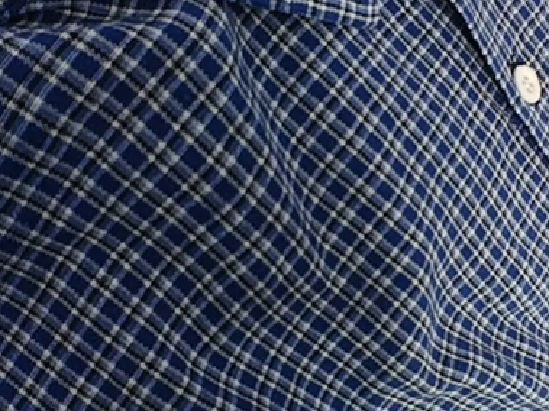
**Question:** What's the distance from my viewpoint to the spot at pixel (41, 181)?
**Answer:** roughly 8.9 cm

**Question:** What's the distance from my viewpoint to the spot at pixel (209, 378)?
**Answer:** roughly 11.1 cm

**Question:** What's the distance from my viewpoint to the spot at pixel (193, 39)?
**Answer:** roughly 9.4 cm

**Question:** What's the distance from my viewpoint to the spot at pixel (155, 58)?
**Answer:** roughly 9.0 cm

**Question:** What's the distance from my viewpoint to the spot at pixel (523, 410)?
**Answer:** roughly 14.7 cm

